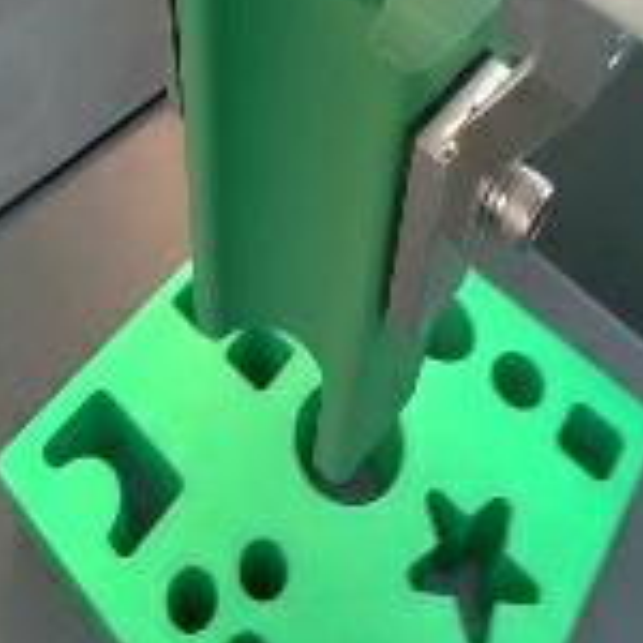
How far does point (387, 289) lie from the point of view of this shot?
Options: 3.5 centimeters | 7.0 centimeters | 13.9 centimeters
13.9 centimeters
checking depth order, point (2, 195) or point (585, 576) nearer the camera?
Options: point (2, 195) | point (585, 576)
point (585, 576)
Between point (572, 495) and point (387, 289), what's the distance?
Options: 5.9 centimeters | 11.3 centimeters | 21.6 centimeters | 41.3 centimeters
21.6 centimeters
